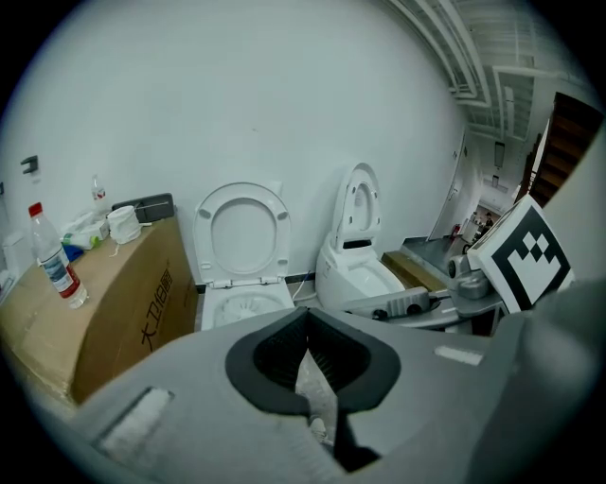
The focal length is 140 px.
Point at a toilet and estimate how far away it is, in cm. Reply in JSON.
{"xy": [242, 222], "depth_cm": 48.0}
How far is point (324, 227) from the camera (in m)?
1.018
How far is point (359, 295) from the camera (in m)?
0.698
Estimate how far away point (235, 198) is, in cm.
42.8
